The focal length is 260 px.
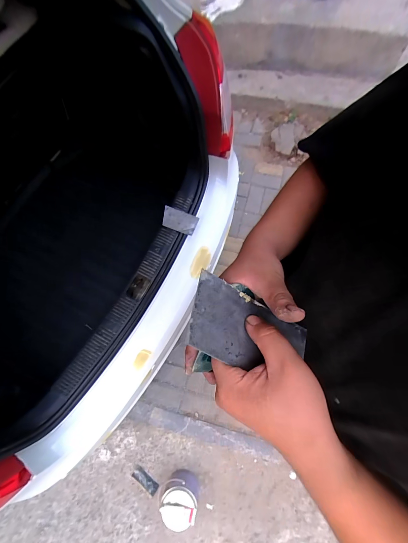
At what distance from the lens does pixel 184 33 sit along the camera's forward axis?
71.4 centimetres

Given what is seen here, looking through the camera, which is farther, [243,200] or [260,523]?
[243,200]

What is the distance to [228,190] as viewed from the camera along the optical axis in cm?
95.7

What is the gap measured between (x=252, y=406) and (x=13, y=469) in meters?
0.750

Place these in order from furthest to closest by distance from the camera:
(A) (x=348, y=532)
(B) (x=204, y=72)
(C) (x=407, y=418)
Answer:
1. (B) (x=204, y=72)
2. (A) (x=348, y=532)
3. (C) (x=407, y=418)

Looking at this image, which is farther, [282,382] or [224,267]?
[224,267]

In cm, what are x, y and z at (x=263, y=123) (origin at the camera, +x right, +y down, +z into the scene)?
(42.7, -106.1, 183.1)

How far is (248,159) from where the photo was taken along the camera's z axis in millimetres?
1672

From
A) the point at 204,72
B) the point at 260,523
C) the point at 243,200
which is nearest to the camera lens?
the point at 204,72

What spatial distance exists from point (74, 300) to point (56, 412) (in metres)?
0.390

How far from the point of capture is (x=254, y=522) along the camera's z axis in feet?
3.769

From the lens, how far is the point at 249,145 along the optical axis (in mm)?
1736

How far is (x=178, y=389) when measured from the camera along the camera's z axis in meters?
1.337

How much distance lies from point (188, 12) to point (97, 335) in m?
0.978

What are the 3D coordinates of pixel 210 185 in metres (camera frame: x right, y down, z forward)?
(0.025, -0.315, 0.937)

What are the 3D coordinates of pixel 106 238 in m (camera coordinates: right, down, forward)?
(-0.403, -0.138, 1.052)

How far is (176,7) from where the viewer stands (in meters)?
0.714

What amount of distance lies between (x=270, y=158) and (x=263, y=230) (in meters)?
1.576

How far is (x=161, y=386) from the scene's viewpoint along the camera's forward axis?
4.375ft

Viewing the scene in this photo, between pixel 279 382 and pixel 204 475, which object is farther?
pixel 204 475

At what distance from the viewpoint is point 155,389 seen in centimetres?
132.6

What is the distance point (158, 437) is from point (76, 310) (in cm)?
79.4

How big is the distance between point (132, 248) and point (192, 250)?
0.861 ft
